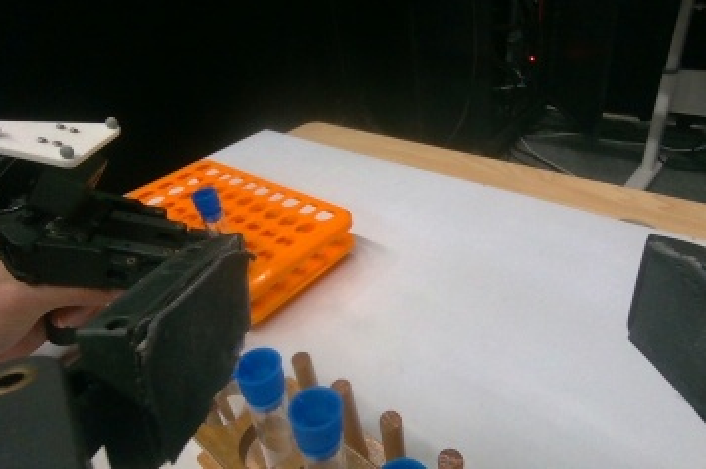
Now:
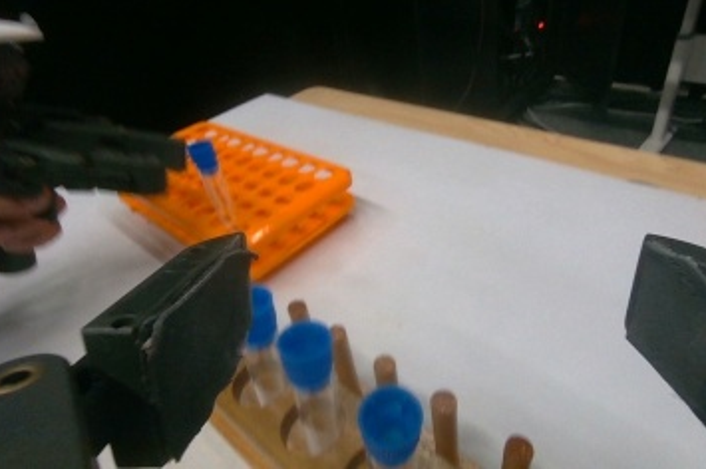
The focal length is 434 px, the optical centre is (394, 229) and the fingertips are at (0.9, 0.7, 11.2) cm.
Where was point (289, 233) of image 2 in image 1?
[291, 275]
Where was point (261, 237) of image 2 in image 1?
[264, 280]
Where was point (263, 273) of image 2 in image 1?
[266, 315]
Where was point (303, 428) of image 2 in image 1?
out of view
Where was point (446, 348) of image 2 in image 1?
[448, 394]
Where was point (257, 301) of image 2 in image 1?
[266, 363]
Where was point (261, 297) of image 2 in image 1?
[270, 359]
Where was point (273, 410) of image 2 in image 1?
out of view
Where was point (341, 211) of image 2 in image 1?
[341, 252]
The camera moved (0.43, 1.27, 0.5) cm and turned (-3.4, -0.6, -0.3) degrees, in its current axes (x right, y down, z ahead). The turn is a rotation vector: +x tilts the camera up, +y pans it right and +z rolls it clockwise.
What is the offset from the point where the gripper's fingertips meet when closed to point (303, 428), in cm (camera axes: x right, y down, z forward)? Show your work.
Same point in image 1: out of view, so can't triangulate
Depth by eye ≈ 14.9 cm
Right of the camera = (x - centre x) × depth / focal length = (303 - 394) × 14.9 / 434 = -3.1 cm
Down from the camera = (y - centre y) × depth / focal length = (428 - 229) × 14.9 / 434 = 6.8 cm
Offset = (right, down, depth) - fingertips = (-3.1, 6.8, 14.9) - (0.9, 0.7, 11.2) = (-4.0, 6.1, 3.7) cm
Between the fingers? no
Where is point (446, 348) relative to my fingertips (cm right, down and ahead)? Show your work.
Same point in image 1: (448, 394)
Lens distortion: small
Corrected for the turn = (448, 394) rotated by (3.4, 0.6, 0.3) degrees = (451, 366)
Parallax in y = 366 - 348 = 18 px
Pixels from centre = 366 - 229 = 137 px
Depth = (focal length × move down - pixels from centre × move ahead) / parallax = (434 × 1.27 - 137 × 0.5) / 18 = (551.18 - 68.5) / 18 = 482.68 / 18 = 26.8 cm
Right of the camera = (x - centre x) × depth / focal length = (446 - 394) × 26.8 / 434 = 3.2 cm
Down from the camera = (y - centre y) × depth / focal length = (348 - 229) × 26.8 / 434 = 7.3 cm
Offset = (right, down, depth) - fingertips = (3.2, 7.3, 26.8) - (0.9, 0.7, 11.2) = (2.3, 6.6, 15.6) cm
Between the fingers? no
